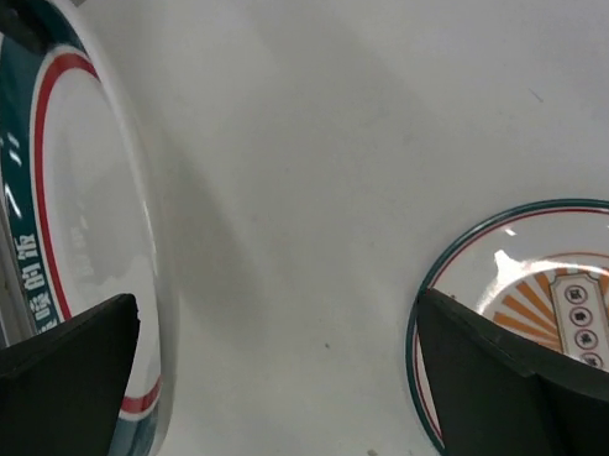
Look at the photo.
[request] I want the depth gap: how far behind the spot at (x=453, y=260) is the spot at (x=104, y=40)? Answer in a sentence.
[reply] Relative to the spot at (x=453, y=260), the spot at (x=104, y=40) is further back by 200 millimetres.
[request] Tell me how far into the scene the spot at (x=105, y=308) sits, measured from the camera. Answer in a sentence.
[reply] Measured from the camera, the spot at (x=105, y=308) is 127 millimetres away.
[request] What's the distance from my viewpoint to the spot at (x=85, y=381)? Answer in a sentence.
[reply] The spot at (x=85, y=381) sits 111 millimetres from the camera.
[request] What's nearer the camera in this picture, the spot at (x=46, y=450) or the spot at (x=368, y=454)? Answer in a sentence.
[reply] Between the spot at (x=368, y=454) and the spot at (x=46, y=450), the nearer to the camera turns out to be the spot at (x=46, y=450).
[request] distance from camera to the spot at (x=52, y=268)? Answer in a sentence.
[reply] The z-distance from the camera to the spot at (x=52, y=268) is 271 millimetres.
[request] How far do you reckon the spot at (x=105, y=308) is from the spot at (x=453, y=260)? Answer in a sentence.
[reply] The distance of the spot at (x=105, y=308) from the spot at (x=453, y=260) is about 223 millimetres.
